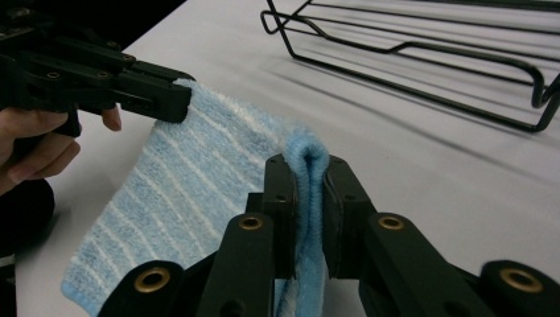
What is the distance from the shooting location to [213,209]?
0.154 metres

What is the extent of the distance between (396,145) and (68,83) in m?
0.189

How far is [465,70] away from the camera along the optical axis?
19.1 centimetres

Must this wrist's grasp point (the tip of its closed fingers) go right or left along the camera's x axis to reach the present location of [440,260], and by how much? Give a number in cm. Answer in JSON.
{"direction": "right", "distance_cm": 2.2}

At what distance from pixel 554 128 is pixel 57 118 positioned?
27.3cm

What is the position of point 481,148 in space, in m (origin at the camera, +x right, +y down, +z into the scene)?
(0.112, -0.005, 0.157)

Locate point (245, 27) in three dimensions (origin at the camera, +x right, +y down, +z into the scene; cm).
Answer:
(-4.3, -16.2, 35.4)

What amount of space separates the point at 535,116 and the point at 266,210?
17.0cm

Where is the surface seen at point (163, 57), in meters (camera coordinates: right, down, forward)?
(-0.160, -0.139, 0.394)

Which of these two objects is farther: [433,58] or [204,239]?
[433,58]

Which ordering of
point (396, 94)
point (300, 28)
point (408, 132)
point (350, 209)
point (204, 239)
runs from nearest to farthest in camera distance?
point (350, 209) → point (204, 239) → point (408, 132) → point (396, 94) → point (300, 28)

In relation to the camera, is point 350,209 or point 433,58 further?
point 433,58

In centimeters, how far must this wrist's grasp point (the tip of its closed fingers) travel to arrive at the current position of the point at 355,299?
7.2

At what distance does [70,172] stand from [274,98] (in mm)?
236

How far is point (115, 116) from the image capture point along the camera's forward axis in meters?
0.202

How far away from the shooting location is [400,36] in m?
0.236

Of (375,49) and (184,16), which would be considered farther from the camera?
(184,16)

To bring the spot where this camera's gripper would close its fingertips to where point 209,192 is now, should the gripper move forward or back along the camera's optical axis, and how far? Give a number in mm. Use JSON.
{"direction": "forward", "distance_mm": 45}

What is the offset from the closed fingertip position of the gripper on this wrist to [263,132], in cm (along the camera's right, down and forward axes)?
(-1.6, -1.8, 1.4)

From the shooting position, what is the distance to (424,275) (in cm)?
5.1

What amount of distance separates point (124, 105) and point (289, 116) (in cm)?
11.7

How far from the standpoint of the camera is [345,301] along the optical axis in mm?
138

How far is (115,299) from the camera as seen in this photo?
49 mm

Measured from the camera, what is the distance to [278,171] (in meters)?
0.093

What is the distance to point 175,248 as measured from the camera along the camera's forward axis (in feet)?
0.544

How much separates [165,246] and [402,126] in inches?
6.45

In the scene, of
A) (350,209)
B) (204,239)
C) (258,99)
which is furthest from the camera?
(258,99)
